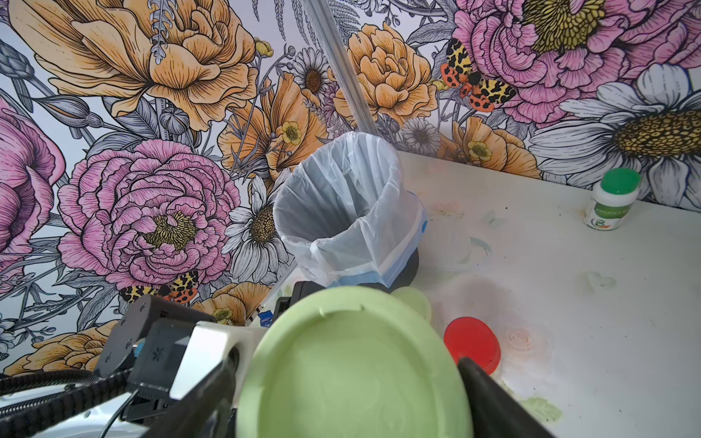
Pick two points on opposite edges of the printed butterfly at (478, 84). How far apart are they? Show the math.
Physical span ≈ 13.7 cm
Endpoints: (447, 58), (500, 103)
Apparent span = √((500 − 447)² + (103 − 58)²) = 70 px
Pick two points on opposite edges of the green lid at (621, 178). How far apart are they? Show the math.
Physical span ≈ 4.1 cm
Endpoints: (621, 168), (621, 194)
Apparent span = 194 − 168 = 26 px
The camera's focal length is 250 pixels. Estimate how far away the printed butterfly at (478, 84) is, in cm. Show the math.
Distance from the camera = focal length × physical span ÷ apparent span = 250 × 13.7 ÷ 70 = 48.9 cm
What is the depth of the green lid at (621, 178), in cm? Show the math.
Distance from the camera = focal length × physical span ÷ apparent span = 250 × 4.1 ÷ 26 = 39.4 cm
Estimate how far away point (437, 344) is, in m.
0.079
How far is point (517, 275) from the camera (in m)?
0.465
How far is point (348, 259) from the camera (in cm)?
36.4
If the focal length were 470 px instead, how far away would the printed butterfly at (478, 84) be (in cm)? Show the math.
Distance from the camera = focal length × physical span ÷ apparent span = 470 × 13.7 ÷ 70 = 92.0 cm
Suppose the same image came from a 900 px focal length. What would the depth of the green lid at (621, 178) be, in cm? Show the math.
Distance from the camera = focal length × physical span ÷ apparent span = 900 × 4.1 ÷ 26 = 141.9 cm
